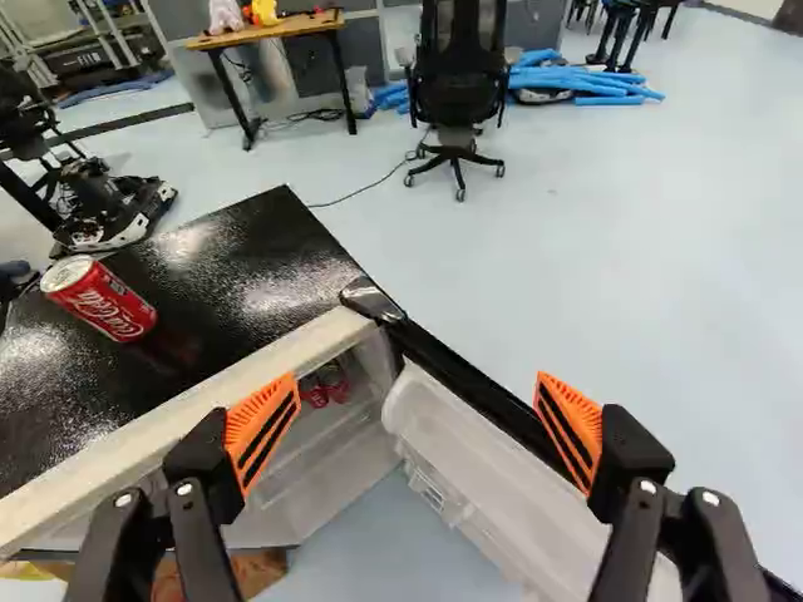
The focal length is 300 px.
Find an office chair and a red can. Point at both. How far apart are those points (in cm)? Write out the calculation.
Office chair: pixel (456, 78), depth ≈ 155.7 cm
Red can: pixel (101, 297), depth ≈ 32.3 cm
Gap across the image ≈ 135.1 cm
Depth gap = 155.7 − 32.3 = 123.4 cm
Total distance = √(gap across the image² + depth gap²) = √(135.1² + 123.4²) = 183.0 cm
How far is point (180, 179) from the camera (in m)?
2.217
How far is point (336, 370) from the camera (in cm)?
66.2
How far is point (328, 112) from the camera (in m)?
2.734
